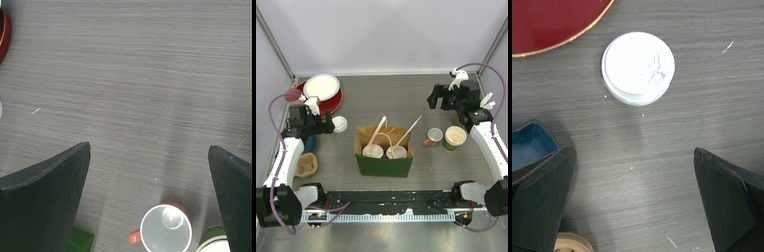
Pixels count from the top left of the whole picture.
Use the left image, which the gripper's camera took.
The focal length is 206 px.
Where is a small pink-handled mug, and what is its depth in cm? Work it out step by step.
Pixel: (166, 228)
Endpoints: (140, 227), (191, 227)
Apparent size = 191 - 140 = 51 px
Physical size: about 6.7 cm
Distance = focal length * physical size / apparent size = 206 * 6.7 / 51 = 27.1 cm
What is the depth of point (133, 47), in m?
0.439
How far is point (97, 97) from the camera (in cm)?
43.1
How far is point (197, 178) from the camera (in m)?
0.356
